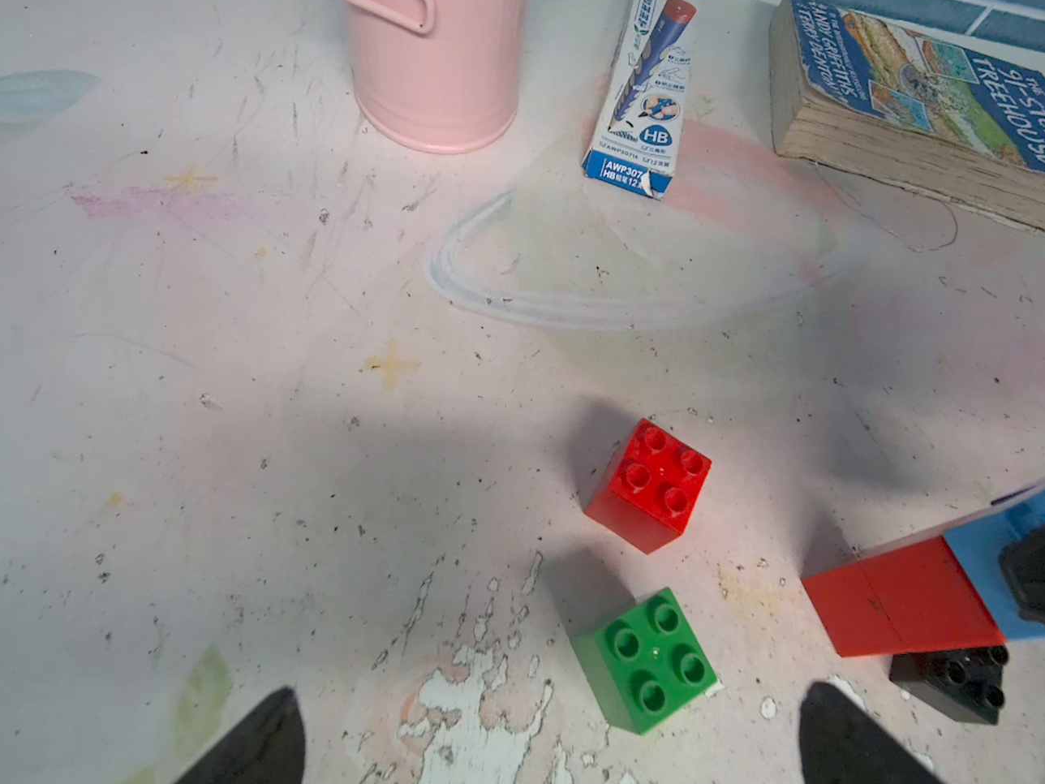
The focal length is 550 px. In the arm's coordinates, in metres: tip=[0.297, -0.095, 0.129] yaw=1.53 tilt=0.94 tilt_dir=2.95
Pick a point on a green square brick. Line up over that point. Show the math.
Green square brick: at (642, 658)
Where the gripper would land: (484, 681)
Gap right in the image ≈ 0.048 m
Gap up in the image ≈ 0.007 m
Image right, in the arm's axes = (cos(yaw), sin(yaw)) = (cos(1.53), sin(1.53)) = (0.041, 0.999)
Image up, in the arm's axes = (-sin(yaw), cos(yaw)) = (-0.999, 0.041)
Move = gap right × image right + gap up × image up = 0.048 × (0.041, 0.999) + 0.007 × (-0.999, 0.041) = (-0.005, 0.048) m
Goal = tip + move = (0.297, -0.095) + (-0.005, 0.048) = (0.292, -0.047) m
Length of the move = √((-0.005)² + 0.048²) = 0.048 m
Lined up already (within 0.02 m)? 0.048 ≥ 0.02, so no
